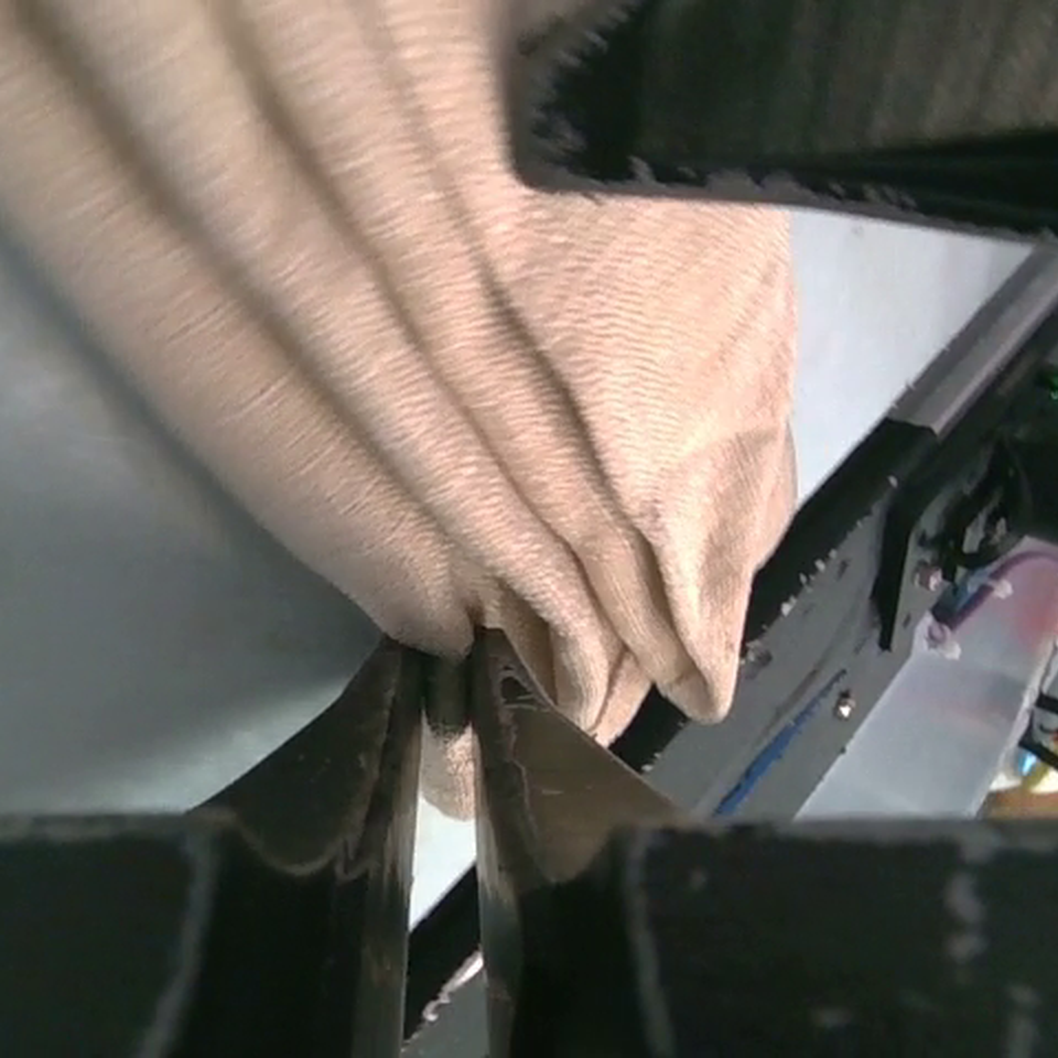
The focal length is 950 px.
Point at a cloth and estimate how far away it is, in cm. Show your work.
Pixel: (490, 333)
Opposite edges: (200, 457), (503, 71)
Size in the image = sqrt((503 - 200)**2 + (457 - 71)**2) = 491 px
True size ~ 5.2 cm
Depth = focal length * true size / size in the image = 950 * 5.2 / 491 = 10.1 cm
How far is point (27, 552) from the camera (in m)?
0.10
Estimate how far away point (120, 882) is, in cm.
3.3
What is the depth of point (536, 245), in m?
0.10
